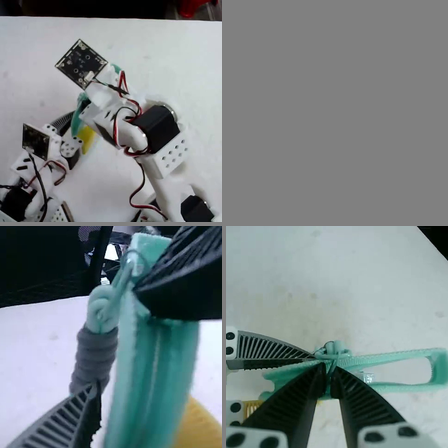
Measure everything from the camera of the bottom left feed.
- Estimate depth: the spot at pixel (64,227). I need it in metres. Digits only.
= 0.661
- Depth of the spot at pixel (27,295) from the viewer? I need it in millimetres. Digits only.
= 760
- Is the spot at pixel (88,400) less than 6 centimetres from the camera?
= no
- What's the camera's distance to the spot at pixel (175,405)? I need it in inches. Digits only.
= 4.9
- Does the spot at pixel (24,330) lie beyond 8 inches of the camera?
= yes
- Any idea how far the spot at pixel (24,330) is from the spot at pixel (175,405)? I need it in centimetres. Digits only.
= 35.4
